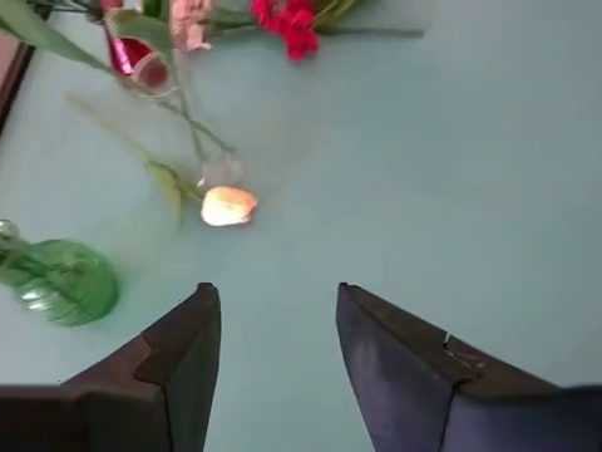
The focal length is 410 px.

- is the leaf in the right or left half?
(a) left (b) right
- a
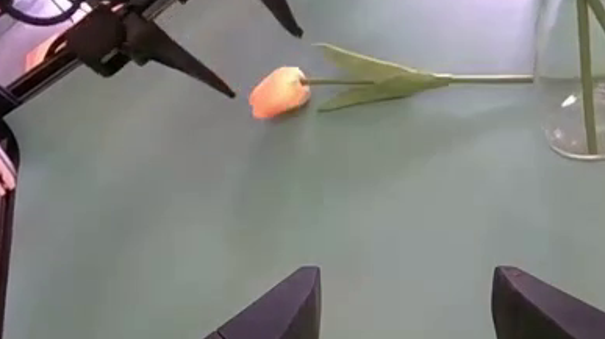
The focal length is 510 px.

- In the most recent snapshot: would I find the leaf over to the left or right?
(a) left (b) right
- b
